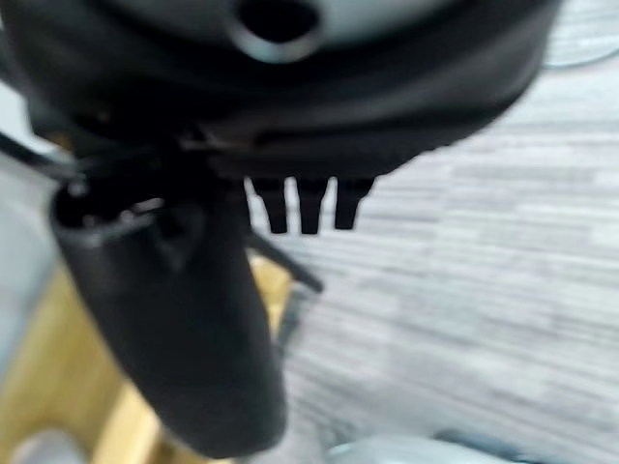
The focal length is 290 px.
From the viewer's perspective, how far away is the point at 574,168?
465 millimetres

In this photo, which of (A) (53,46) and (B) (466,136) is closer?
(A) (53,46)

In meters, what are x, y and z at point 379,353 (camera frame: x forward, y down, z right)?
(0.487, 0.187, 0.117)

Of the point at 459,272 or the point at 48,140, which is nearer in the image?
the point at 48,140

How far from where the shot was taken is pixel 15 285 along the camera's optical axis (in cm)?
40.1

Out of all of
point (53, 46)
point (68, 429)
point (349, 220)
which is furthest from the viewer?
point (68, 429)

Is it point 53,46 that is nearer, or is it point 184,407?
point 53,46

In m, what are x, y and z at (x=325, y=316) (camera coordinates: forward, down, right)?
(0.556, 0.144, 0.030)

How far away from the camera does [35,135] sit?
62 millimetres

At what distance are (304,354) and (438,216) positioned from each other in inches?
14.10

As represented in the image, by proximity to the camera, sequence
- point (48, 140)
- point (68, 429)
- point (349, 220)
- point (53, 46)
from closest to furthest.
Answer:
point (53, 46)
point (48, 140)
point (349, 220)
point (68, 429)

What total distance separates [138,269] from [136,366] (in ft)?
0.10

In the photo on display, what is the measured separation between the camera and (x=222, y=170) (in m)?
0.07

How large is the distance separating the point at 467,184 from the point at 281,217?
49.8cm

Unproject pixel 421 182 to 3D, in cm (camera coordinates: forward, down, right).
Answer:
(57.8, -11.8, 22.1)

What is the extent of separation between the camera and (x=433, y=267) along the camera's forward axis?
50.1cm

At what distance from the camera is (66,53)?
0.137ft

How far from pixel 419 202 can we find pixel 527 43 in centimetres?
54.5

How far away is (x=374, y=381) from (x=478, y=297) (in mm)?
211

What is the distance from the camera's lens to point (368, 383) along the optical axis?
477 millimetres

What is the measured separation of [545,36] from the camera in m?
0.05

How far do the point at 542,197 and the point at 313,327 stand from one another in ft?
1.46

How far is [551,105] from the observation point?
523 millimetres
